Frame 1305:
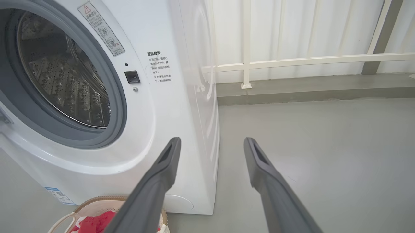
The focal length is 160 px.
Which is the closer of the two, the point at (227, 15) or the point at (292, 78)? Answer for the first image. the point at (227, 15)
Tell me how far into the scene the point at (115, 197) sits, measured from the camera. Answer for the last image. about 18.3 in
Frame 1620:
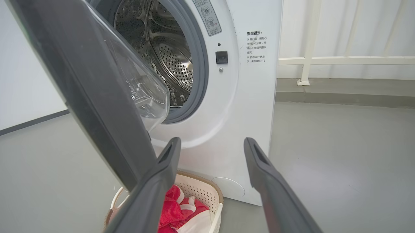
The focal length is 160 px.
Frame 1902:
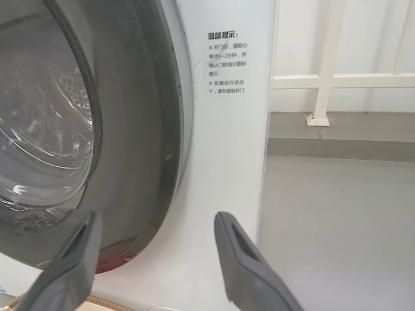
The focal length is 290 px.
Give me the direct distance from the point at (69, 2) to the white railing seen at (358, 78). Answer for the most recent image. about 41.9 in
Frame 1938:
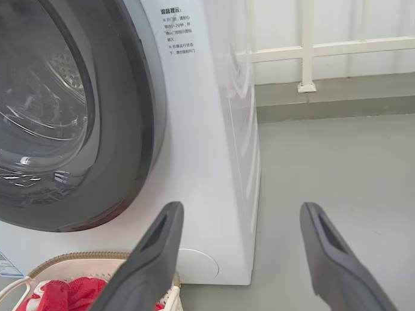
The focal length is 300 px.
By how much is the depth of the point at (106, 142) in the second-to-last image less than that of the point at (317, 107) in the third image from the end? 27.4 in
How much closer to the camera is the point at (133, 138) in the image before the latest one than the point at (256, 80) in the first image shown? 39.7 in
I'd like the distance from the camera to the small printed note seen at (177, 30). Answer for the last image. about 13.3 in
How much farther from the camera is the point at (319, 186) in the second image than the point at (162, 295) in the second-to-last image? 4.9 in
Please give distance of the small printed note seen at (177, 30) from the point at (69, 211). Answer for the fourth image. about 13.1 in
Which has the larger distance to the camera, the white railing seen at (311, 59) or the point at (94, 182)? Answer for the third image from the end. the white railing seen at (311, 59)
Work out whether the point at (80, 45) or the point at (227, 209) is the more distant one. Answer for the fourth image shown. the point at (227, 209)
